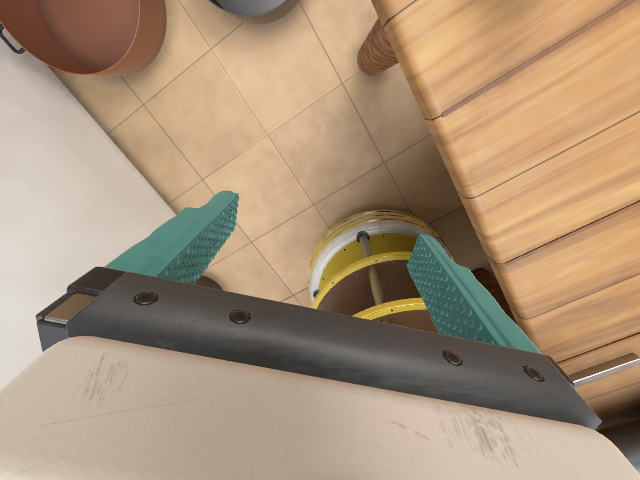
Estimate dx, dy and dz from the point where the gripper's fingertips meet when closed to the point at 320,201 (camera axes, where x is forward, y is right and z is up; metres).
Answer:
(1.072, -0.002, 0.156)

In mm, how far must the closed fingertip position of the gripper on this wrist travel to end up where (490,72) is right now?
346

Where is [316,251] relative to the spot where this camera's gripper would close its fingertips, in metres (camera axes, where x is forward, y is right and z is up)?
(1.042, -0.018, -0.052)

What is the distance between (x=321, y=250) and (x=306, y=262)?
236 millimetres

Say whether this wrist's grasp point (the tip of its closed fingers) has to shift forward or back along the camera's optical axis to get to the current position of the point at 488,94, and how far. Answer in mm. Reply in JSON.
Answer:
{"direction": "forward", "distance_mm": 198}

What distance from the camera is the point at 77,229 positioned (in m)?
0.853

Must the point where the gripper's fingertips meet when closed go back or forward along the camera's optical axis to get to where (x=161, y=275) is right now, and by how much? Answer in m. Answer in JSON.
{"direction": "back", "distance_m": 0.091}

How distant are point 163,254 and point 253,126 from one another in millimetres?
1145

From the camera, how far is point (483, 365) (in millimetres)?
71

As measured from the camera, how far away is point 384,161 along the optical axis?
118.4 cm

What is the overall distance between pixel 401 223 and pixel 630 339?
0.658 metres

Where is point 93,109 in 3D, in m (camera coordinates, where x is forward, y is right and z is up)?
(1.127, -0.849, 0.489)

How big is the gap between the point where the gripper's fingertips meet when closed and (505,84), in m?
0.356

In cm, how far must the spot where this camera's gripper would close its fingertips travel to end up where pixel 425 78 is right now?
30.6

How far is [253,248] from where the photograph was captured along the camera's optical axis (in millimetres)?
1355

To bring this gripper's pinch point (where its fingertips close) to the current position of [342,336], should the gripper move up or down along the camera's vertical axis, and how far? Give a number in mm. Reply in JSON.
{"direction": "down", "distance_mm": 27}

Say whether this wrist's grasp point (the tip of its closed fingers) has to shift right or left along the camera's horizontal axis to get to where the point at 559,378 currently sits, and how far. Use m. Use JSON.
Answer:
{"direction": "right", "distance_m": 0.054}

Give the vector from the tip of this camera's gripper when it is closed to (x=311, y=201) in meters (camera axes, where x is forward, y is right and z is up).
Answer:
(1.072, -0.040, 0.156)

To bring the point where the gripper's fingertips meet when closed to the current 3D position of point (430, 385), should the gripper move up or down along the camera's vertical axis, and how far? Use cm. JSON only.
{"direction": "down", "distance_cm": 3.5}

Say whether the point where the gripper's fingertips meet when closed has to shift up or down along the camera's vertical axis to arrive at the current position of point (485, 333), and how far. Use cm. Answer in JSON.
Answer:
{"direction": "down", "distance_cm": 3.8}
